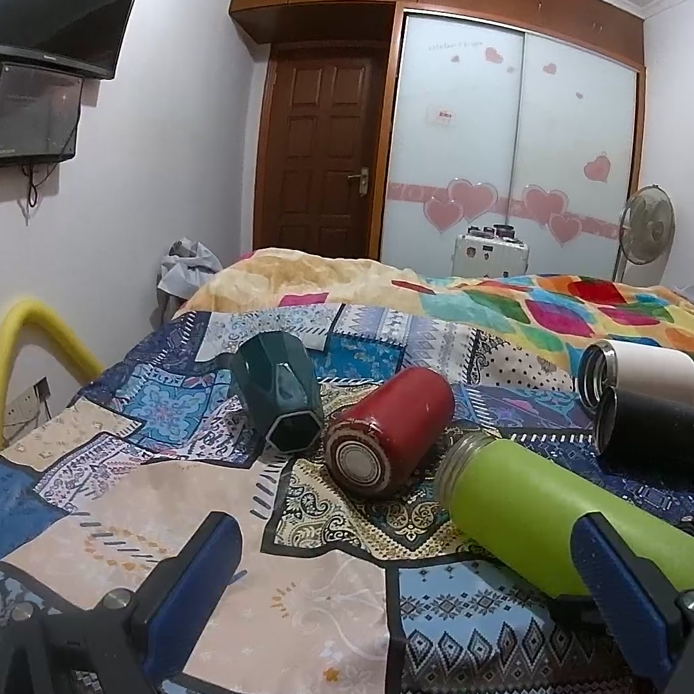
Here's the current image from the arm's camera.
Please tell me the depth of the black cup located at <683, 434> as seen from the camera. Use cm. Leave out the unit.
27.3
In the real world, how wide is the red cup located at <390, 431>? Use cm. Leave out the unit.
5.8
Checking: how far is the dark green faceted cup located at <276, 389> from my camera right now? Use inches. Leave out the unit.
11.1
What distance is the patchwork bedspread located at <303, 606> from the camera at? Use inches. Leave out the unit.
6.8
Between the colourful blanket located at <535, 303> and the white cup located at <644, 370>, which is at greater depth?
colourful blanket
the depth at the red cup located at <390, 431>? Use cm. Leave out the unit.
23.7
